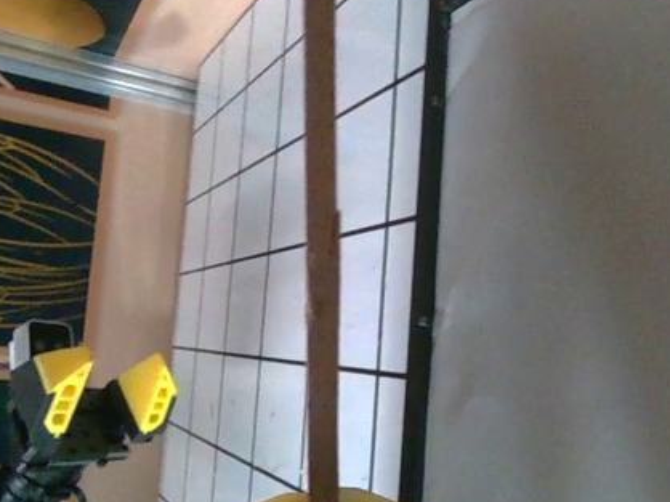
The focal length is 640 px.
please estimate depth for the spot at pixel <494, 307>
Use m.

0.332 m.

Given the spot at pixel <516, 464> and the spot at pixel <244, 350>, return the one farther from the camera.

The spot at pixel <244, 350>.

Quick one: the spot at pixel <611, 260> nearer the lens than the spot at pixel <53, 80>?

Yep.

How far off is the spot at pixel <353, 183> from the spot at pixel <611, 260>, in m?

0.237 m.

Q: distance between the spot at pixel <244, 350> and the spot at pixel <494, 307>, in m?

0.348 m.

